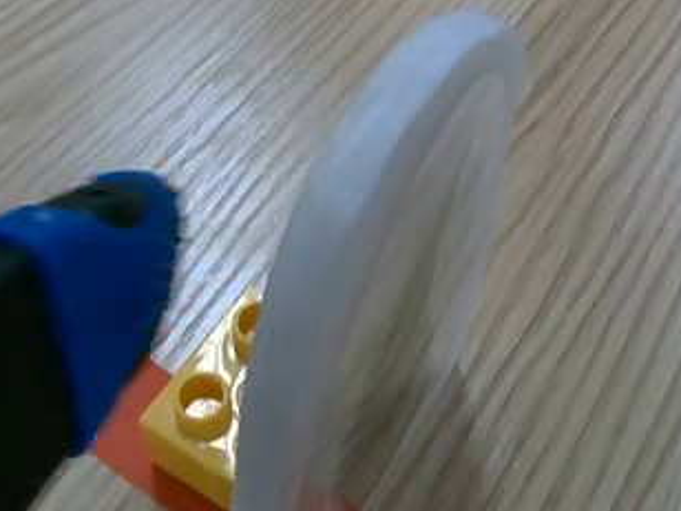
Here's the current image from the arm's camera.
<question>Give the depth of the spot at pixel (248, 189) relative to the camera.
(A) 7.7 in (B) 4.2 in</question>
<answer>(A)</answer>
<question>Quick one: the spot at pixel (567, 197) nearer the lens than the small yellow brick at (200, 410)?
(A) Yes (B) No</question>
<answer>(B)</answer>
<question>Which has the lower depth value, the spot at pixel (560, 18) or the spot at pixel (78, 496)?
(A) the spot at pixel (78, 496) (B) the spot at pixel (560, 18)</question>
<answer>(A)</answer>
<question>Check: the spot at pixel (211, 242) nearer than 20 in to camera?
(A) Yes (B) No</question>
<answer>(A)</answer>
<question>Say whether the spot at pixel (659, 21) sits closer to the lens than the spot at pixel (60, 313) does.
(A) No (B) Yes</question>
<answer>(A)</answer>
